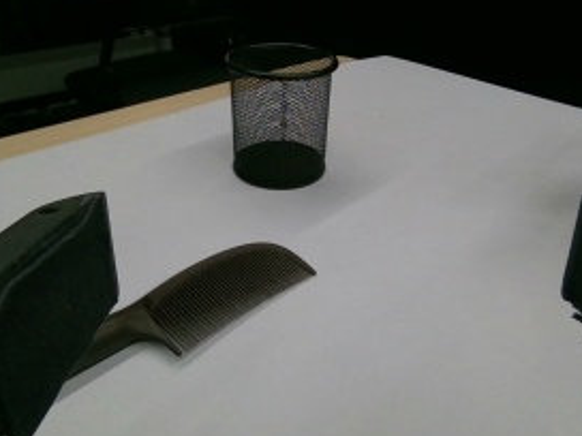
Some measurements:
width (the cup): 76 millimeters.
